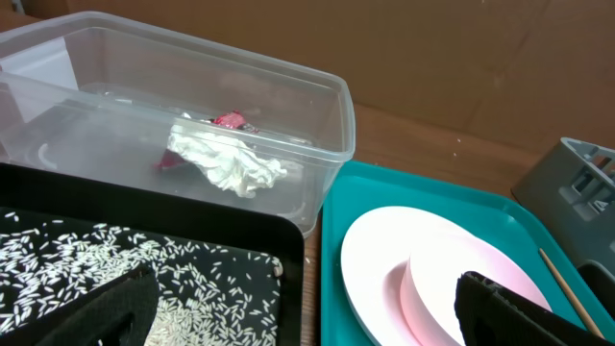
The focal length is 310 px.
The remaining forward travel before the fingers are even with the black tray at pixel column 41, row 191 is 5.7 inches.
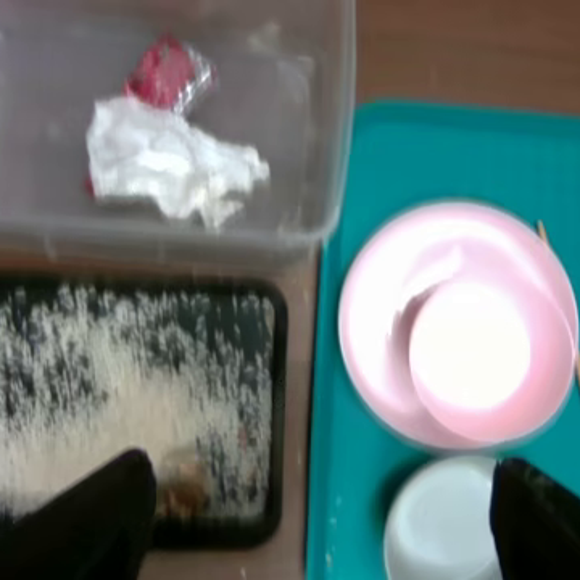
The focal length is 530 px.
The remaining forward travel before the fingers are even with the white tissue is 11.6 inches.
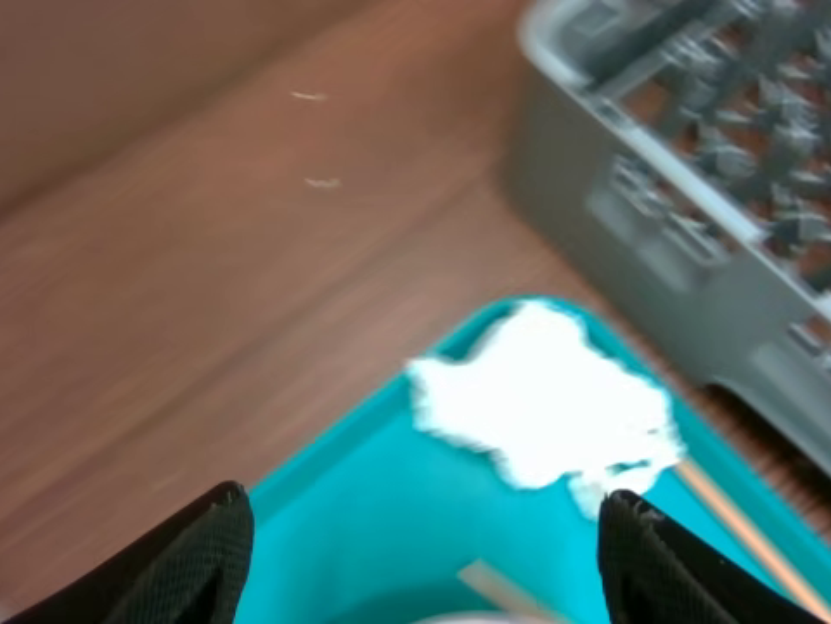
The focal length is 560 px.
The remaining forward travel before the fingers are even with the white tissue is 5.4 inches.
